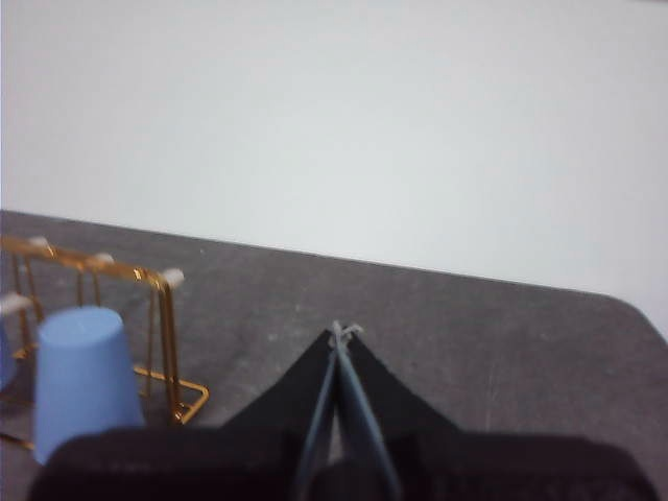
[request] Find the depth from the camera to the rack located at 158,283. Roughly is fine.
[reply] About 15 inches.
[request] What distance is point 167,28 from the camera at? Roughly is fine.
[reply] About 29 inches.
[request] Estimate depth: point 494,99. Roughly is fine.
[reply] About 28 inches.
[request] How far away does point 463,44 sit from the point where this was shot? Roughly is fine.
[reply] About 27 inches.
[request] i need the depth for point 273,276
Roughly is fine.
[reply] About 30 inches.
